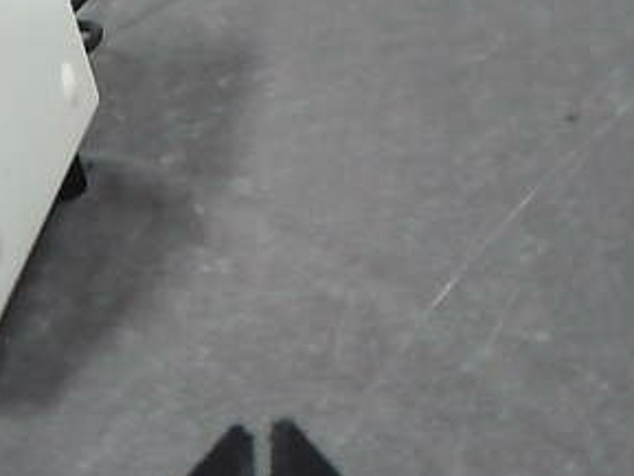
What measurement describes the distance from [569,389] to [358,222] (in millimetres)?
122

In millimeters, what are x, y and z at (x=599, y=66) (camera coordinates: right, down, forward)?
(134, -81, 478)

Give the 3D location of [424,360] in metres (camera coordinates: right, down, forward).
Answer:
(0.035, 0.040, 0.323)

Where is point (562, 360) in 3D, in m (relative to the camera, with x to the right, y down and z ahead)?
(0.076, 0.038, 0.314)

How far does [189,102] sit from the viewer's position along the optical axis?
51.9 cm

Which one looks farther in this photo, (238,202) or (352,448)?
(238,202)

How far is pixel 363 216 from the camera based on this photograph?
400 millimetres

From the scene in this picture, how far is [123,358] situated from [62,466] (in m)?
0.050

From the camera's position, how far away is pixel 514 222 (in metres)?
0.381

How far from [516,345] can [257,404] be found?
0.085m

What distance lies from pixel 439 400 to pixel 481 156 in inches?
5.88

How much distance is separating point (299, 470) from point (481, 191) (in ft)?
1.005

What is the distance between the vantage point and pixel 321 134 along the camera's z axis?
1.522ft

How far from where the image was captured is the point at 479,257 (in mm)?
365

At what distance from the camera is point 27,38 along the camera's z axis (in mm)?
383

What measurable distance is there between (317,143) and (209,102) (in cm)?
8.4

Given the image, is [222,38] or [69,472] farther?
[222,38]

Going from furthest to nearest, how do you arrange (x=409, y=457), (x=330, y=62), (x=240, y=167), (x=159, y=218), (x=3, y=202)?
1. (x=330, y=62)
2. (x=240, y=167)
3. (x=159, y=218)
4. (x=3, y=202)
5. (x=409, y=457)

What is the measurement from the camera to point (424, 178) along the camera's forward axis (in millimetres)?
417

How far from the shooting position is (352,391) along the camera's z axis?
0.316 metres

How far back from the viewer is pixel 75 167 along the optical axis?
44.7cm

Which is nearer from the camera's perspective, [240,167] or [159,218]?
[159,218]

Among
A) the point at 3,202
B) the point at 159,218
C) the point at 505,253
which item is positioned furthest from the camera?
the point at 159,218
